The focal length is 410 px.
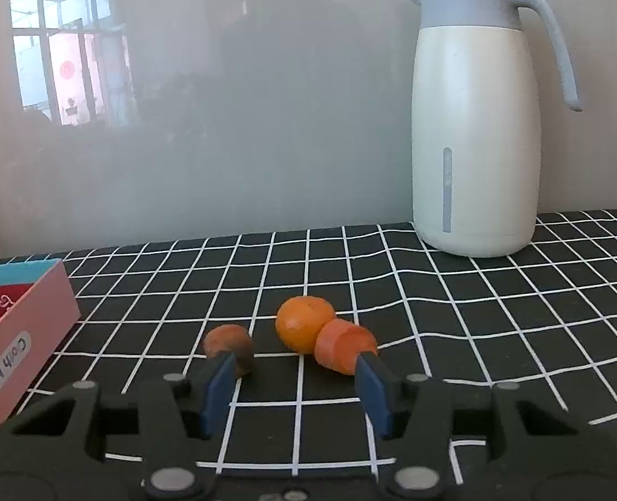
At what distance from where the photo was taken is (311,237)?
43.6 centimetres

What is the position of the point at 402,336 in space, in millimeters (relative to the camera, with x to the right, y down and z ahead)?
(62, 56, 264)

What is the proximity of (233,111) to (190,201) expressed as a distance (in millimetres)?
117

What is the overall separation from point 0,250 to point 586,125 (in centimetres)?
84.2

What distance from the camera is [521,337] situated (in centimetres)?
24.9

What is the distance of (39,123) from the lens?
1.457ft

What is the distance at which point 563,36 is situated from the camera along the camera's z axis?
25.2 cm

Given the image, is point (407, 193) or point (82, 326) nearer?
point (82, 326)

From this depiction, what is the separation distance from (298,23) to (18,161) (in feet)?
1.358

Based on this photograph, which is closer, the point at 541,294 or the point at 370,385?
the point at 370,385

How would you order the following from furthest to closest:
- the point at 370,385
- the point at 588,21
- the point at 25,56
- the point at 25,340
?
the point at 25,56 > the point at 588,21 > the point at 25,340 > the point at 370,385

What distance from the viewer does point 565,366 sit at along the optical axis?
21.6 cm

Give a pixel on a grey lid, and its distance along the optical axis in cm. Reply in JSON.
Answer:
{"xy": [468, 1], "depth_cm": 27.7}

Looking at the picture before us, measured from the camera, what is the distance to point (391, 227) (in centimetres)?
43.6

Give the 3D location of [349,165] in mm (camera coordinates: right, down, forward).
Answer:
(46, -94, 449)

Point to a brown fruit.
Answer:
(228, 344)

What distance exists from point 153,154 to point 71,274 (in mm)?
169

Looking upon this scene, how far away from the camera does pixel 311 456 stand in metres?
0.186

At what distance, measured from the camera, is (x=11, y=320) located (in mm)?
226

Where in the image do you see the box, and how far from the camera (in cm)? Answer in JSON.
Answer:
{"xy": [23, 347], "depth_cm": 23.6}
